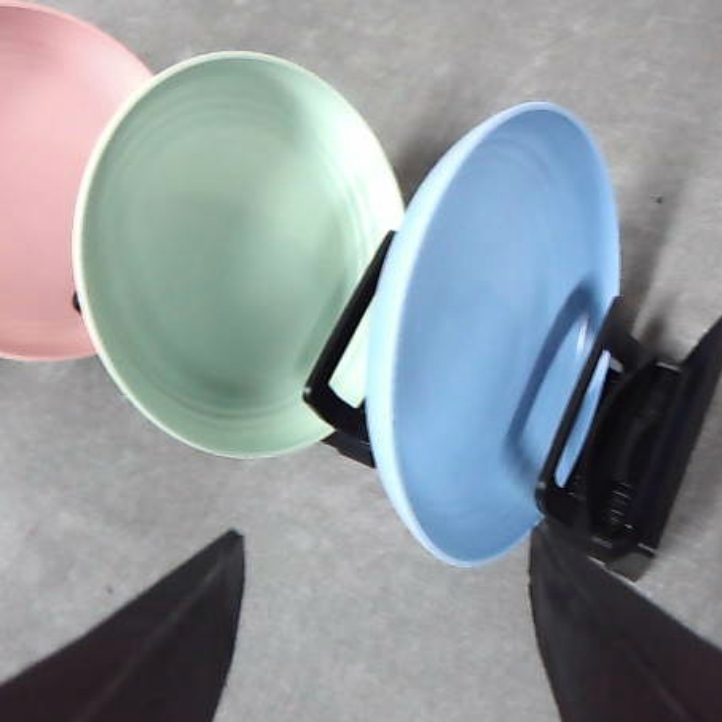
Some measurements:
Question: How much further along its pointing direction must the tool tip go to reach the level of the black rack at (612, 506)? A rough figure will do. Write numbers in words.
Answer: twenty-two centimetres

Question: How far should you strafe to line up with the green plate at (239, 198)? A rough figure will do. Write numbers in words.
Answer: left by seven centimetres

Question: How far does the hand have to reach forward to get level with the green plate at (239, 198)? A rough figure will do. Write numbers in words.
Answer: twenty-eight centimetres

Question: How far should I advance the hand so its fingertips are level with the blue plate at (499, 279)? A rough figure will do. Write numbers in words.
Answer: twenty-two centimetres

Question: Are the gripper and the blue plate at (499, 279) aligned to within 2.3 centimetres? Return a boolean.
Answer: false

Question: The black rack at (612, 506), left or right of the fingertips, and how much? A rough figure will do. Write numbers in words.
Answer: right by twelve centimetres

